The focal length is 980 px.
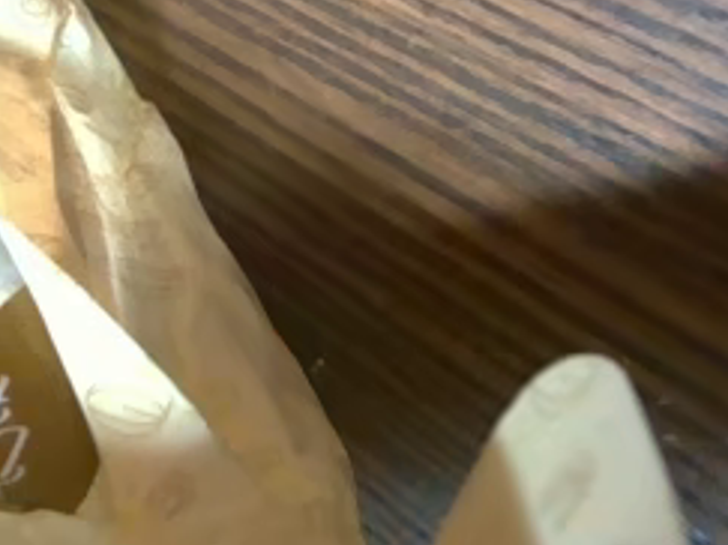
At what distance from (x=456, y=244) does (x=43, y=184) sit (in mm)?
46

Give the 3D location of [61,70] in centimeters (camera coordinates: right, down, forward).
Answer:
(-3.6, -2.4, 11.2)

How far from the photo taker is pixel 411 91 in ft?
0.35

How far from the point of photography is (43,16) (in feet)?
0.36

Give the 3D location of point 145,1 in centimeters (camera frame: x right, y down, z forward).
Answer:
(-2.9, -3.6, 12.4)

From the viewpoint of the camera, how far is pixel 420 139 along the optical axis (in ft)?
0.35

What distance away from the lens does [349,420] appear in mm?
130

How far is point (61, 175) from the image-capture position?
104mm

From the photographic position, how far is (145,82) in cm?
12.9

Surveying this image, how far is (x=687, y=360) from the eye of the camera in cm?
10.1

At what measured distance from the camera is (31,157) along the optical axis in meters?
0.10

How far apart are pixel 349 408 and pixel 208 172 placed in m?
0.04

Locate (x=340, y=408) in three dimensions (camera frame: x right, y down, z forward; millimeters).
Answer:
(-4, 18, 130)

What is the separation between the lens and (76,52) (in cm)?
11.5

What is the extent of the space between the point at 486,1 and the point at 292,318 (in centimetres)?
5.0

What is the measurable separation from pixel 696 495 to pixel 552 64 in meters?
0.04
